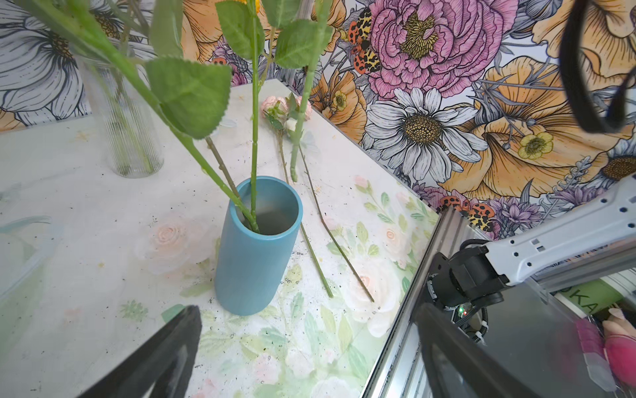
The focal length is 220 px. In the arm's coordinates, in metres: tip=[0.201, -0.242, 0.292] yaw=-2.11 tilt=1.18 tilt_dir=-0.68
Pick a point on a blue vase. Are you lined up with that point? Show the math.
Blue vase: pixel (255, 254)
Spot straight below the gripper: (242, 367)
Error right in the image ≈ -0.020 m (measured in the arm's xy plane; from this camera angle, the point appears right of the landing spot)
Error up in the image ≈ 0.071 m
Image right, in the arm's axes = (cos(yaw), sin(yaw)) = (cos(-2.11), sin(-2.11)) = (-0.513, -0.858)
Image up, in the arm's axes = (-sin(yaw), cos(yaw)) = (0.858, -0.513)
Move = error right × image right + error up × image up = -0.020 × (-0.513, -0.858) + 0.071 × (0.858, -0.513) = (0.071, -0.019) m
Target = tip + move = (0.201, -0.242) + (0.071, -0.019) = (0.272, -0.261) m
Length of the move = √(0.071² + (-0.019)²) = 0.073 m
Lined up (within 0.02 m)? 0.073 ≥ 0.02, so no
